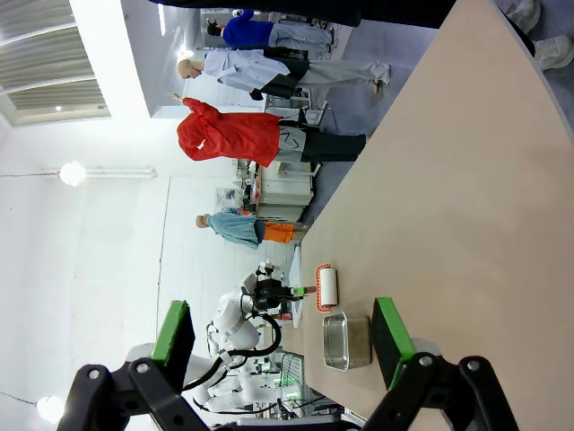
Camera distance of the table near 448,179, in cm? Roughly 40.8 cm from the viewpoint.
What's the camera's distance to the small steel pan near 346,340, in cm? Around 61.6 cm.
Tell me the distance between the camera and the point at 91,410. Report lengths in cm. Roughly 7.1 cm from the viewpoint.
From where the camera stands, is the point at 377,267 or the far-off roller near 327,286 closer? That would be the point at 377,267.
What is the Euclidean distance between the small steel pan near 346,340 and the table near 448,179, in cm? Somewhere around 37.7 cm.
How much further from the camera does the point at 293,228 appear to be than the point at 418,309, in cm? Roughly 435.5 cm farther from the camera.
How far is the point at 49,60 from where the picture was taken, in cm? Roughly 278.8 cm from the viewpoint.
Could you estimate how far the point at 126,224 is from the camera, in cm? 458.5 cm.
